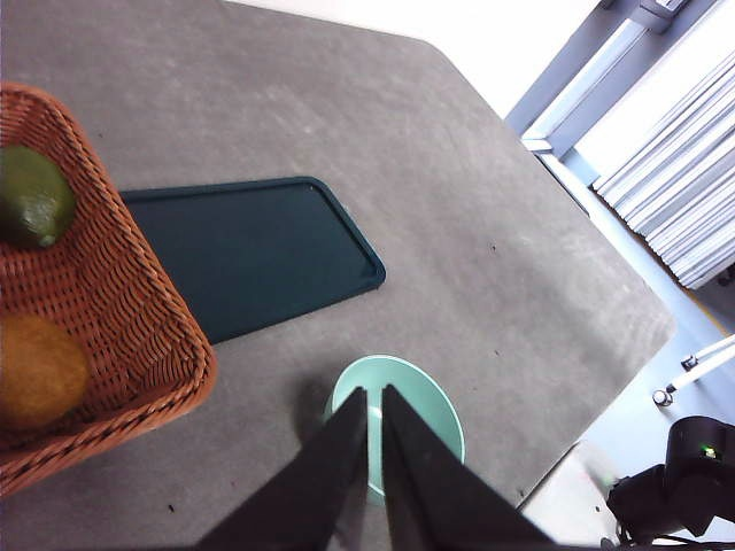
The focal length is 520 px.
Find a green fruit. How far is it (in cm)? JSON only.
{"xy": [37, 198], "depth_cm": 35.3}
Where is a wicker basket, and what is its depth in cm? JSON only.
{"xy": [100, 284], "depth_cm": 37.7}
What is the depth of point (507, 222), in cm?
83.1
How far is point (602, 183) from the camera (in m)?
3.485
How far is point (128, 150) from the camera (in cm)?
50.5
